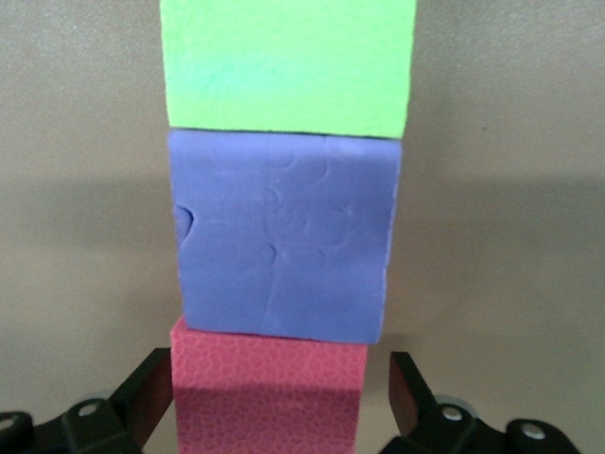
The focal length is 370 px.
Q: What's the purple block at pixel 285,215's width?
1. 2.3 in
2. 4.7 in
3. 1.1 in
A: 1. 2.3 in
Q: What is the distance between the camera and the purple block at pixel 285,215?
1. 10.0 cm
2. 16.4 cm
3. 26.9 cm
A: 1. 10.0 cm
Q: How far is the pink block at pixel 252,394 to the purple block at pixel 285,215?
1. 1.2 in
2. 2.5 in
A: 2. 2.5 in
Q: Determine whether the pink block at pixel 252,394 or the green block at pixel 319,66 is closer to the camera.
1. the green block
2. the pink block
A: 1. the green block
